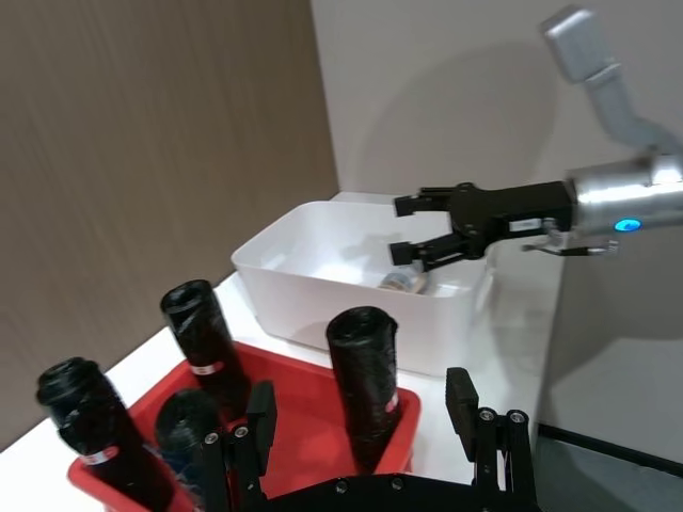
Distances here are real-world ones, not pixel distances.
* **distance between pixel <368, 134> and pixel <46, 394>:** 721 mm
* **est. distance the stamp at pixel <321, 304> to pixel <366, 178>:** Stamp not visible
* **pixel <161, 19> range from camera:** 545 mm
